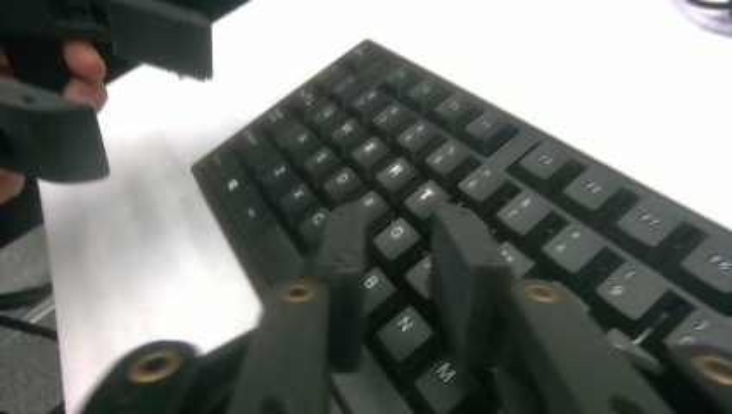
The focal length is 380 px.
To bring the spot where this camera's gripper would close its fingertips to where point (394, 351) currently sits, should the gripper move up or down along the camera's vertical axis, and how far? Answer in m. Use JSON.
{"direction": "down", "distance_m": 0.035}

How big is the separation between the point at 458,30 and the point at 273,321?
8.78 inches

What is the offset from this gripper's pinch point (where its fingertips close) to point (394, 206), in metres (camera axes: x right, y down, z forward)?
(0.003, -0.009, 0.038)

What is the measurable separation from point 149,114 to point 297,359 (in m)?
0.280

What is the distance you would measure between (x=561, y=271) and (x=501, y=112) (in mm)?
75

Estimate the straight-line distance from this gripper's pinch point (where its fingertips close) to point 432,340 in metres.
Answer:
0.035

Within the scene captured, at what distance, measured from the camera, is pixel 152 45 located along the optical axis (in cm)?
17.4

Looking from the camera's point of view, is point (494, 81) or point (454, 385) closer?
point (454, 385)

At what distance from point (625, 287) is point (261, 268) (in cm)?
12.6

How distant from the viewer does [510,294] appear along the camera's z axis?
0.231 ft

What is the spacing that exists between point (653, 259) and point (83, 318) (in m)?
0.239

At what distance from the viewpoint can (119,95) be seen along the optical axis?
301 mm

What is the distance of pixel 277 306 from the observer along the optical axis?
0.217ft

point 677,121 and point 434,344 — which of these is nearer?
point 434,344

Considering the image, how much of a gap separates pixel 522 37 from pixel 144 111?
263 mm

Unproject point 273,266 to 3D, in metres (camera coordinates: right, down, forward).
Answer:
(-0.036, 0.023, 0.147)

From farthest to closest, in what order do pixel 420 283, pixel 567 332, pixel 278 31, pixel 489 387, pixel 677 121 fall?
pixel 278 31 → pixel 677 121 → pixel 420 283 → pixel 489 387 → pixel 567 332

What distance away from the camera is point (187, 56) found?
179mm

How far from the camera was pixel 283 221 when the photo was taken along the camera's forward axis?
16.5 cm

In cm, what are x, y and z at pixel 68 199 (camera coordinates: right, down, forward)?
(-19.3, -0.6, 24.2)

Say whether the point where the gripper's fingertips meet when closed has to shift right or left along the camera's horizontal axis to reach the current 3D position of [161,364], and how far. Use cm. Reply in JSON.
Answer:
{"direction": "left", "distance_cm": 4.1}

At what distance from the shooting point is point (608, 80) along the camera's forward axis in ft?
0.576

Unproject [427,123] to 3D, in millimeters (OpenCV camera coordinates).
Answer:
(28, -38, 168)

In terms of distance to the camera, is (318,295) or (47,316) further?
(47,316)

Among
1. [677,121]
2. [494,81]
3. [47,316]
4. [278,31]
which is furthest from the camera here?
[47,316]

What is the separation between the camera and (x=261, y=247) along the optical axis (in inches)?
6.16

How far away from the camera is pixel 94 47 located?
17.2 centimetres
